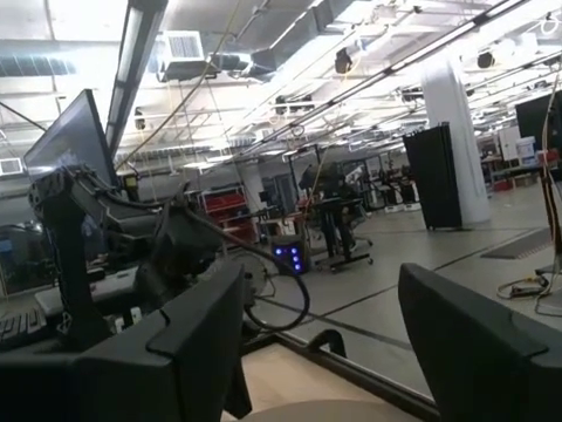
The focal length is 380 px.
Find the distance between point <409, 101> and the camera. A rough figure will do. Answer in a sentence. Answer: The distance from the camera to point <409, 101> is 570 centimeters.
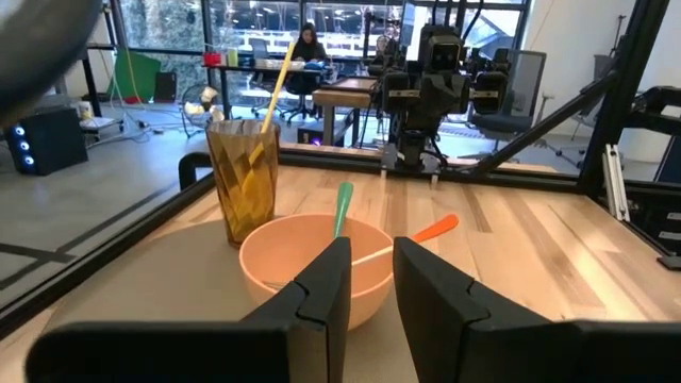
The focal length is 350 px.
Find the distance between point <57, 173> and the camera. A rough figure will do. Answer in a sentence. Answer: The distance from the camera to point <57, 173> is 276 centimeters.
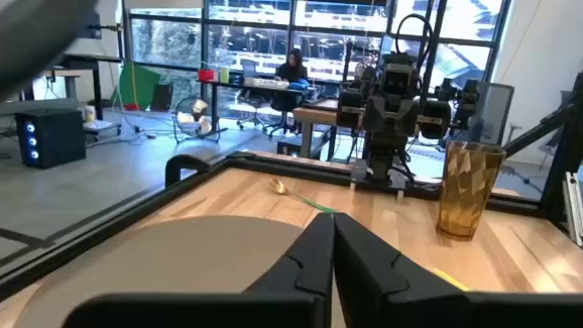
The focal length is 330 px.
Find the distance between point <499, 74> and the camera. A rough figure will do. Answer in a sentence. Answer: The distance from the camera to point <499, 74> is 390 centimeters.
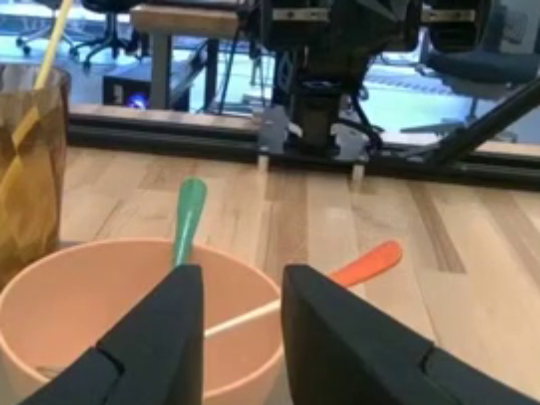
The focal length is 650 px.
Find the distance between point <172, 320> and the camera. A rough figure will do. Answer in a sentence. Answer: The distance from the camera to point <172, 320> is 8 centimeters.
